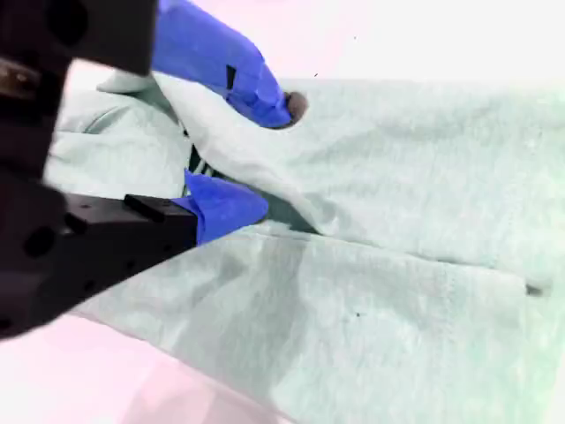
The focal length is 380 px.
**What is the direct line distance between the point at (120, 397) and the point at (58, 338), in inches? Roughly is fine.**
About 2 in, straight-line.

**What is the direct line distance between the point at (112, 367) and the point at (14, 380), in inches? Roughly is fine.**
About 2 in, straight-line.

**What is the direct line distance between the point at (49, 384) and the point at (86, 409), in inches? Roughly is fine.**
About 1 in, straight-line.

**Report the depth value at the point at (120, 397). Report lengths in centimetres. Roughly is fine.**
16 cm.

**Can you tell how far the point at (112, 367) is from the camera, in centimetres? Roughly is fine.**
It's 17 cm away.

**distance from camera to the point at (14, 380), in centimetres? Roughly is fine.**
19 cm or so.

